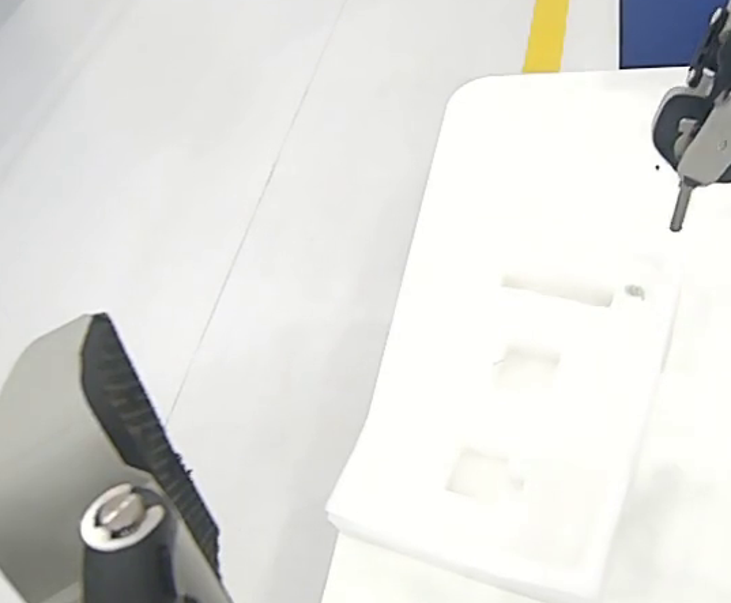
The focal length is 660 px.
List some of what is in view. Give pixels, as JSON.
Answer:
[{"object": "small metal key", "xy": [681, 208]}]

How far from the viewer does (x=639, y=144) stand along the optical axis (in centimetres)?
64.5

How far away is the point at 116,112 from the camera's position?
2.128 m

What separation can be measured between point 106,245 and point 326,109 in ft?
2.184

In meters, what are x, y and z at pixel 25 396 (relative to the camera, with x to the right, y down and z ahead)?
(-0.051, 0.014, 0.105)

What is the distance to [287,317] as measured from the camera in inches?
57.40

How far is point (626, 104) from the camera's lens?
2.242ft

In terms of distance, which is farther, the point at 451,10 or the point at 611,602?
the point at 451,10

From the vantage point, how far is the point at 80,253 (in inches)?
70.29

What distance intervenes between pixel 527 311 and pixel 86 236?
1547mm

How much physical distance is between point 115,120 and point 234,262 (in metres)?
0.799

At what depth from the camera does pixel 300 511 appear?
1.194 m

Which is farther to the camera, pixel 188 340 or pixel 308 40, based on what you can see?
pixel 308 40

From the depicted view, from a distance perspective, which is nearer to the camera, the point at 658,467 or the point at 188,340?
the point at 658,467

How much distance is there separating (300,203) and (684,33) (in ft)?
3.482

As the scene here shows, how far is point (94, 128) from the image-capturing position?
2.108 m

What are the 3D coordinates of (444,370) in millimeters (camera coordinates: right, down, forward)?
(63, 56, 521)

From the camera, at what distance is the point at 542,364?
501mm
